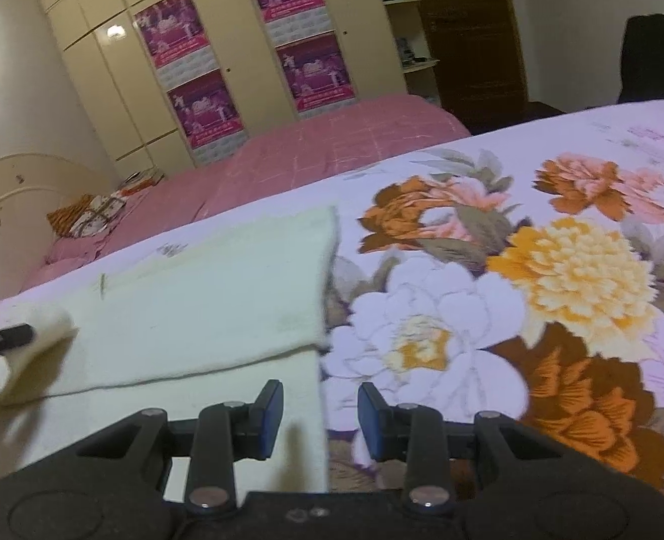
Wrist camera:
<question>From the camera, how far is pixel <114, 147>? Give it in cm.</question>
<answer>222.1 cm</answer>
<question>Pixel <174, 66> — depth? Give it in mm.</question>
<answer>2004 mm</answer>
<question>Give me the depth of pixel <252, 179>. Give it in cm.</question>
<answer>131.4 cm</answer>
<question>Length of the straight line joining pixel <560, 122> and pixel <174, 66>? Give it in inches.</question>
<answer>92.6 in</answer>
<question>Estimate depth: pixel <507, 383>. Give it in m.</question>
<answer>0.166 m</answer>
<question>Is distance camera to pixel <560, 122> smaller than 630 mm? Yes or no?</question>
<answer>yes</answer>
